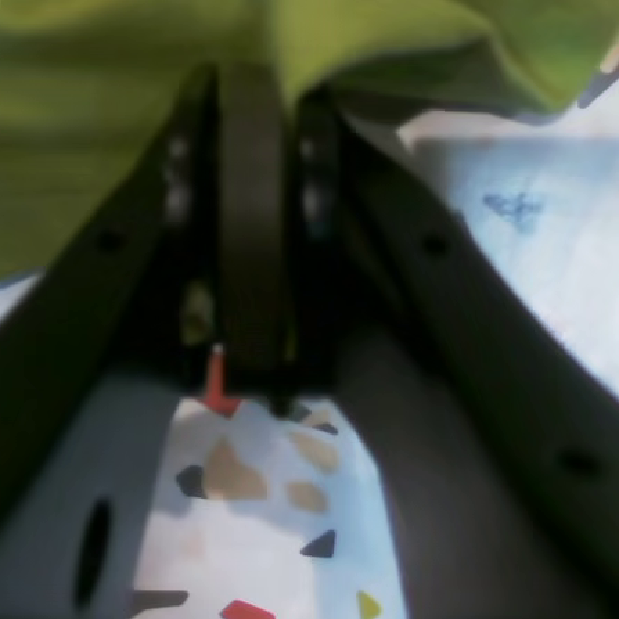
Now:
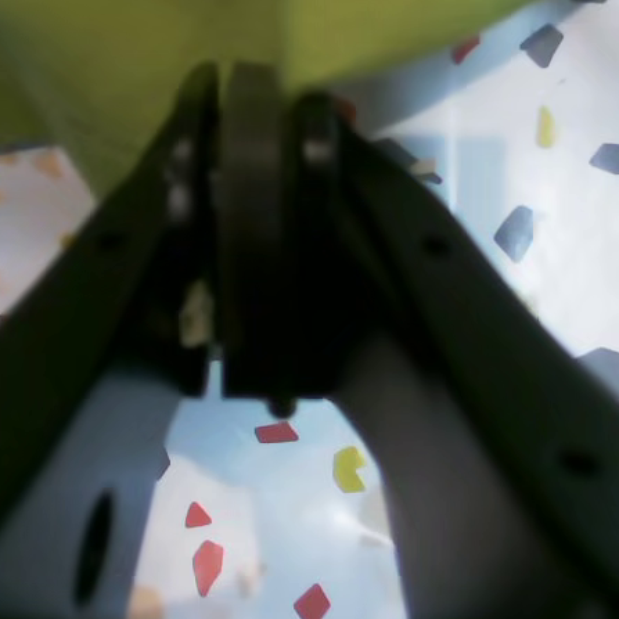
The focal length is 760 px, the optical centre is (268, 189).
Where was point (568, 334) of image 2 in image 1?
hidden
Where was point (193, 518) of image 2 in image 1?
out of view
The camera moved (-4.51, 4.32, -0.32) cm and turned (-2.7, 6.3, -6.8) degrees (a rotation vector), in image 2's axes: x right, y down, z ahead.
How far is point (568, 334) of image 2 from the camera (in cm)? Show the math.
In image 1: hidden, so can't triangulate
Depth ≈ 16.6 cm
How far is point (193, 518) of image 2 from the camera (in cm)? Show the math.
In image 1: out of view, so can't triangulate
Depth ≈ 19.0 cm
